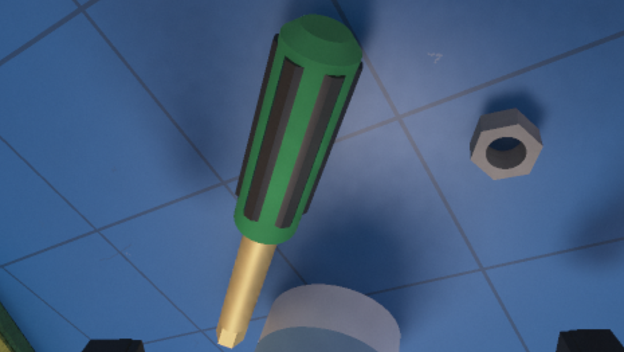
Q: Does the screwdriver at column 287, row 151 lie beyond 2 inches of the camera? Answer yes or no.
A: Yes
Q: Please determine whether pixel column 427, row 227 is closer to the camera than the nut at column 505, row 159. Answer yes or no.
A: No
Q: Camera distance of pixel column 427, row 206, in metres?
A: About 0.120 metres.
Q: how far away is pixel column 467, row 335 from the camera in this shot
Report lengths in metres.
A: About 0.148 metres from the camera.
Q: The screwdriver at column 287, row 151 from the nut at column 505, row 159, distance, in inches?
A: roughly 1.9 inches
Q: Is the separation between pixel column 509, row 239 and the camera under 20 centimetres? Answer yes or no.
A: Yes
